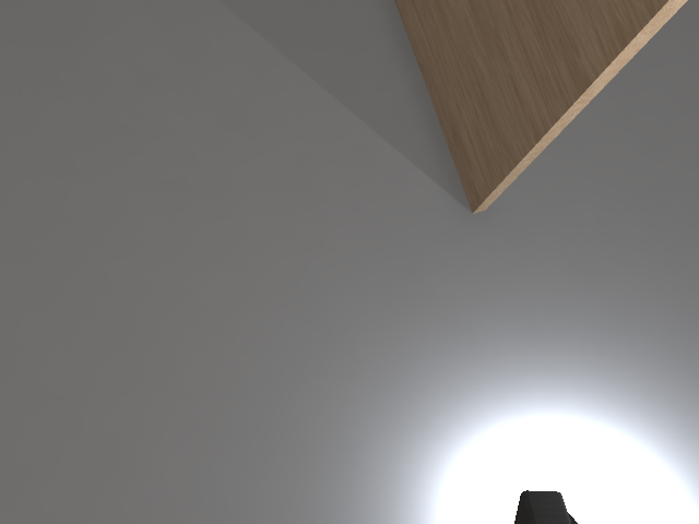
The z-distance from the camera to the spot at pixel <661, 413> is 868 millimetres.
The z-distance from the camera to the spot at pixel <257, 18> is 950 millimetres.
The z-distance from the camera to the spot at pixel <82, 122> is 875 millimetres.
